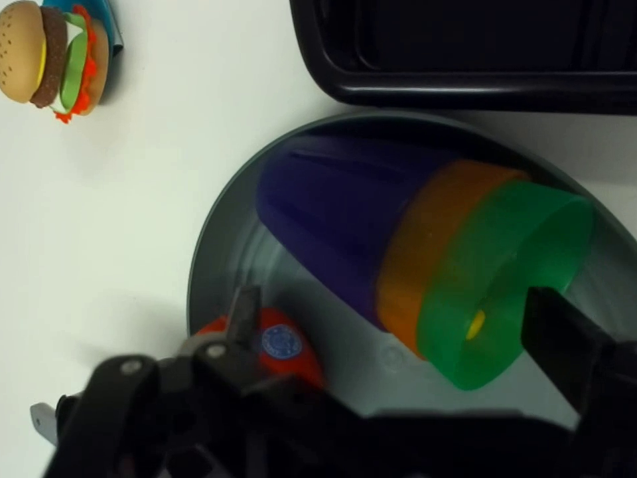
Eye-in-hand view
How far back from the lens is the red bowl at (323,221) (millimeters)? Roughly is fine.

I can't see the red bowl here.

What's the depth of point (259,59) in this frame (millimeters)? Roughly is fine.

The depth is 285 millimetres.

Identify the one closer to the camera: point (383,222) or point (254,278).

I'd say point (383,222).

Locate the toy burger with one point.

(48,60)

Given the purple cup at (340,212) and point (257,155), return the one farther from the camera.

The farther one is point (257,155).

